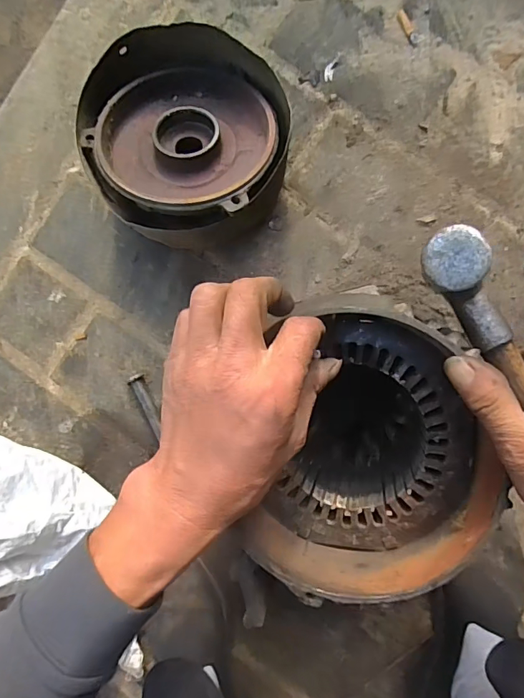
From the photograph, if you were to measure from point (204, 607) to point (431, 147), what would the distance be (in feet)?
2.031

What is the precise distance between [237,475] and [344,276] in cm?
37.1

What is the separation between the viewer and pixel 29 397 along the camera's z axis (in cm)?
58.9

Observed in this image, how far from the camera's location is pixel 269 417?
0.765ft

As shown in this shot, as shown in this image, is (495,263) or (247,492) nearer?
(247,492)

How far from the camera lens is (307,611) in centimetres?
54.6

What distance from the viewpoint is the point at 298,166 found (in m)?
0.562

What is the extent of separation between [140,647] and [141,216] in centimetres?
52.1

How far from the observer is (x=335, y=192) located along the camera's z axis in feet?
1.824

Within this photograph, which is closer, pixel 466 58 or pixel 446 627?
pixel 446 627

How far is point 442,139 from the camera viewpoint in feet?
1.807

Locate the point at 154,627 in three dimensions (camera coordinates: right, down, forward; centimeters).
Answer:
(-13.2, 34.2, 54.3)

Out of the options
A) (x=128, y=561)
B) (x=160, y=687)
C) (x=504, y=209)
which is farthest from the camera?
(x=504, y=209)

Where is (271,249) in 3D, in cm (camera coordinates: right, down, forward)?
(1.1, -12.6, 56.2)

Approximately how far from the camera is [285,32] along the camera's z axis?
568 mm

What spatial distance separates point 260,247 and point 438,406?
315mm

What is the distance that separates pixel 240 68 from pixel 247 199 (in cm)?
18.0

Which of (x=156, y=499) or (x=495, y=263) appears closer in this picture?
(x=156, y=499)

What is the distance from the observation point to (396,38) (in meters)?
0.559

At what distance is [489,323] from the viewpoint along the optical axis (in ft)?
0.940

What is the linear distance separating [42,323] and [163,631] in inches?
16.37

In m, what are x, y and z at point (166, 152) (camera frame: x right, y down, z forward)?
(-0.102, -0.212, 0.477)

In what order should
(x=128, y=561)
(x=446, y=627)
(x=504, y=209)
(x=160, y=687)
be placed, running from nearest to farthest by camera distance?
(x=128, y=561) < (x=160, y=687) < (x=446, y=627) < (x=504, y=209)
